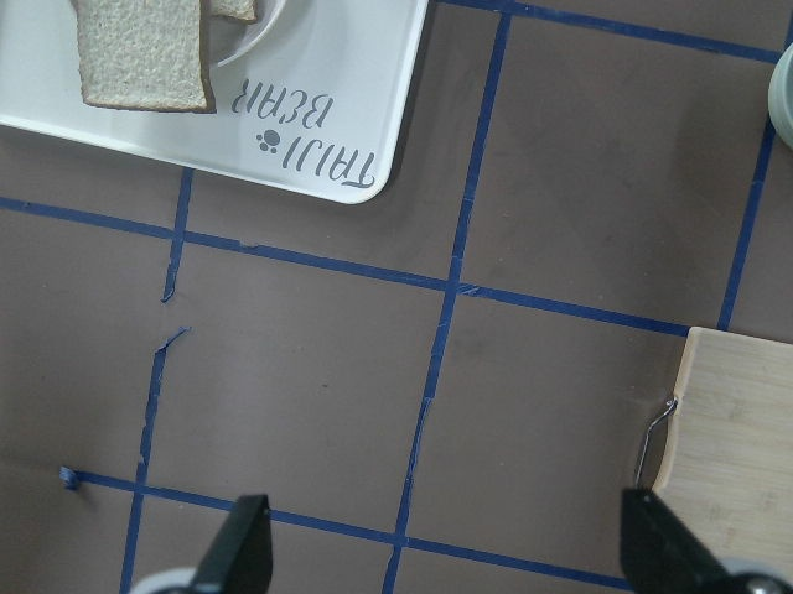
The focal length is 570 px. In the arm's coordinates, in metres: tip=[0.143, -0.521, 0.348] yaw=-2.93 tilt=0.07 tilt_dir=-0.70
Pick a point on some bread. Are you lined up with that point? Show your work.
Bread: pixel (144, 48)
Where the gripper would land: (430, 346)
Error right in the image ≈ -0.209 m
Error up in the image ≈ 0.236 m
Image right, in the arm's axes = (cos(yaw), sin(yaw)) = (cos(-2.93), sin(-2.93)) = (-0.978, -0.210)
Image up, in the arm's axes = (-sin(yaw), cos(yaw)) = (0.210, -0.978)
Move = error right · image right + error up · image up = -0.209 · (-0.978, -0.210) + 0.236 · (0.210, -0.978) = (0.254, -0.187) m
New position = tip + move = (0.143, -0.521) + (0.254, -0.187) = (0.397, -0.708) m
Length of the move = √(0.254² + (-0.187)²) = 0.315 m
Lined up (within 0.02 m)? 0.315 ≥ 0.02, so no
